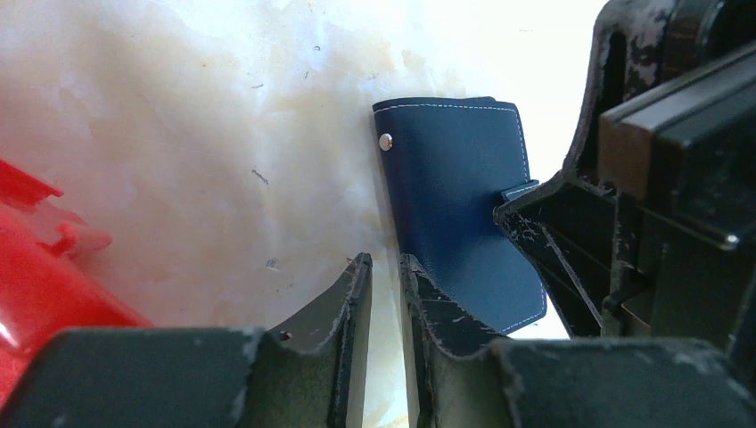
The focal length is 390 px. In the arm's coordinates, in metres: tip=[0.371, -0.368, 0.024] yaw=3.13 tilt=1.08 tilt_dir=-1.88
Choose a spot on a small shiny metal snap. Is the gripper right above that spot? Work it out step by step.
Small shiny metal snap: pixel (387, 140)
Where the gripper would land: (384, 264)
Error right in the image ≈ -0.001 m
Error up in the image ≈ 0.049 m
Image right, in the arm's axes = (cos(yaw), sin(yaw)) = (cos(3.13), sin(3.13)) = (-1.000, 0.012)
Image up, in the arm's axes = (-sin(yaw), cos(yaw)) = (-0.012, -1.000)
Move = error right · image right + error up · image up = -0.001 · (-1.000, 0.012) + 0.049 · (-0.012, -1.000) = (0.000, -0.049) m
Target = tip + move = (0.371, -0.368) + (0.000, -0.049) = (0.371, -0.417) m
Length of the move = √(0.000² + (-0.049)²) = 0.049 m
Lined up (within 0.02 m)? 0.049 ≥ 0.02, so no
